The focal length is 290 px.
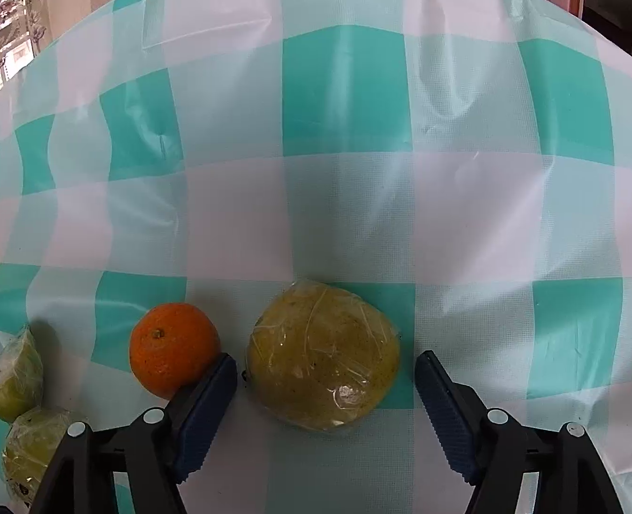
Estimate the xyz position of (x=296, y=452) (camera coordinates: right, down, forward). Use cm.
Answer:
(-0.8, 7.6, 9.5)

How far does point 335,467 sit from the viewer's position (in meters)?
0.091

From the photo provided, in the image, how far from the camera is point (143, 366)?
93 mm

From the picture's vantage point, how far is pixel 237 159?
0.124 meters

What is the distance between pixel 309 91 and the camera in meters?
0.109

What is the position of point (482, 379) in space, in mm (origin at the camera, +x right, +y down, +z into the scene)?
(73, 52, 105)

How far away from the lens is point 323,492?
0.084m

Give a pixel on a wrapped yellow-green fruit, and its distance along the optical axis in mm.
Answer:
(324, 355), 94 mm

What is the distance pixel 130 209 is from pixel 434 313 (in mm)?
168

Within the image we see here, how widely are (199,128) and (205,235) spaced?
0.054 meters

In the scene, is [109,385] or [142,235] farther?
[142,235]

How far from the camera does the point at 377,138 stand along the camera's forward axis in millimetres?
113

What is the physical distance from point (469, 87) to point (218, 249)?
0.457 feet

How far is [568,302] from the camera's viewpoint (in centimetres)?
10.0

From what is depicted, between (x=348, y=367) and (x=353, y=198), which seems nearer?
(x=348, y=367)

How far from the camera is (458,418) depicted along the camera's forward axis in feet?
0.227

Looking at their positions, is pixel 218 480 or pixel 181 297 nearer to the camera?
pixel 218 480

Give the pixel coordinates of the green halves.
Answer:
[15, 387]

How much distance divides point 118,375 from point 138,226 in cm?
8.1
